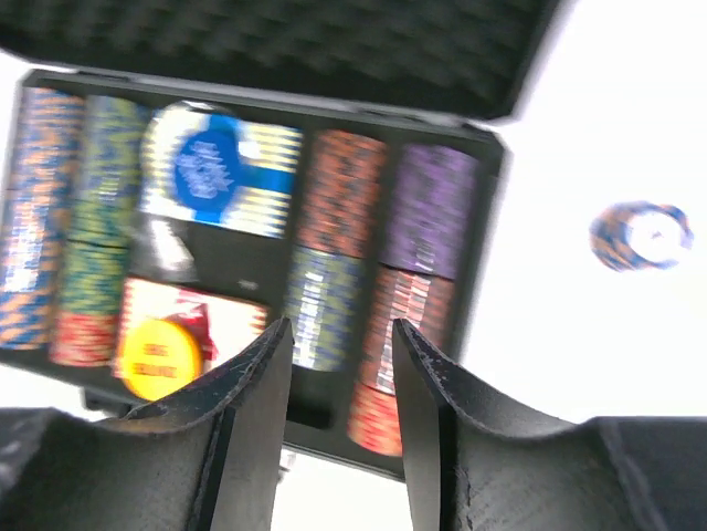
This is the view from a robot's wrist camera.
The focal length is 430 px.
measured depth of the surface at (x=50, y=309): 29.3 centimeters
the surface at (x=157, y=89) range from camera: 27.6 centimeters
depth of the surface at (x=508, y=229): 28.7 centimeters
